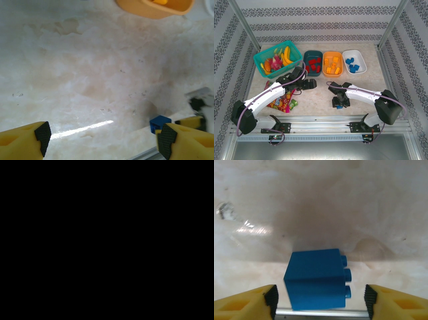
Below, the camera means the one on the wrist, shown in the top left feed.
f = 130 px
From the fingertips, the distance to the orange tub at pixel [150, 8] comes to 21.4 centimetres.
